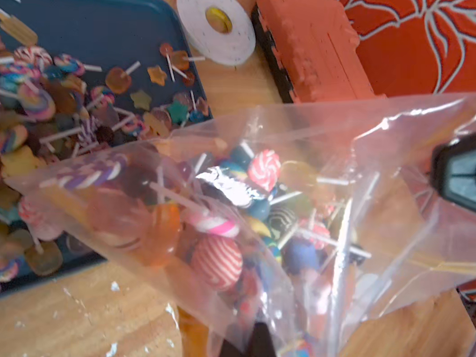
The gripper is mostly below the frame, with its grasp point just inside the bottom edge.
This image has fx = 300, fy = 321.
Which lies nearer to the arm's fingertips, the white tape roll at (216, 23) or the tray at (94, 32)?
The tray.

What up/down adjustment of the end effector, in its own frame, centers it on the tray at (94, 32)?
63 millimetres up.

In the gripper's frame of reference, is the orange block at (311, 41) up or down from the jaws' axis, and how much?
41 millimetres up.

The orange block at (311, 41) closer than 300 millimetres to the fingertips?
No.

